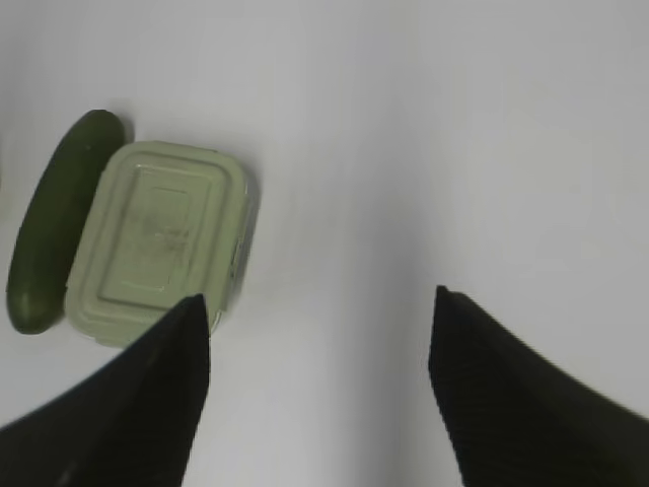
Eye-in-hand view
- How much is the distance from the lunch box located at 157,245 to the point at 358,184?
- 17.1 cm
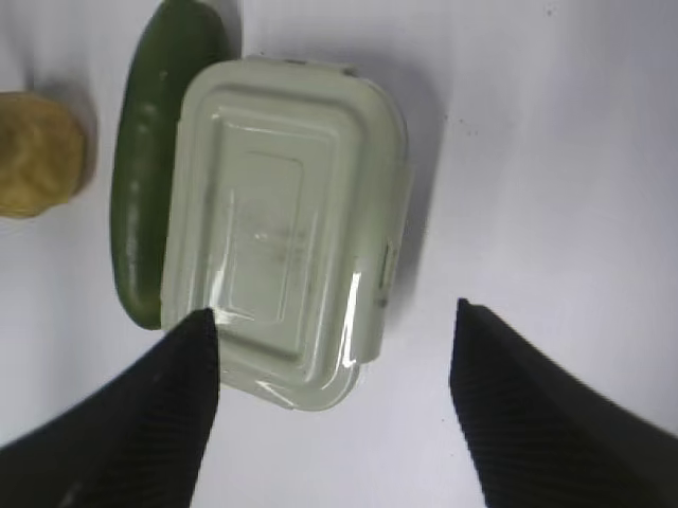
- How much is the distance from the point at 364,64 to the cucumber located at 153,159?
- 11.5 cm
